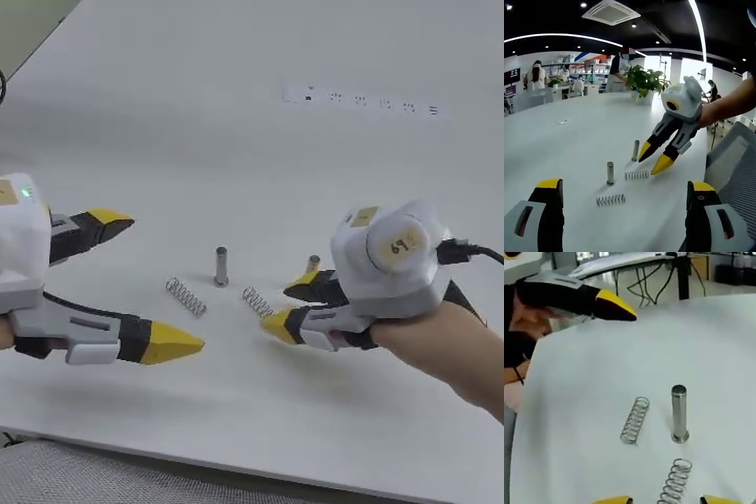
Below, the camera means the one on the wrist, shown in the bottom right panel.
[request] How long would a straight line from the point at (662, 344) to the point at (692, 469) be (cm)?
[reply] 23.0 centimetres
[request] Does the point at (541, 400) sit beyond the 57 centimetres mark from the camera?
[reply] No
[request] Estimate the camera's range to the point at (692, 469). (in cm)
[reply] 15.2 centimetres
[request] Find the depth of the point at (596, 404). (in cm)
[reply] 24.4 centimetres
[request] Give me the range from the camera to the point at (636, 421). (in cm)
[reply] 20.4 centimetres
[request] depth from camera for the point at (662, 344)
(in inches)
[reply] 13.4 inches
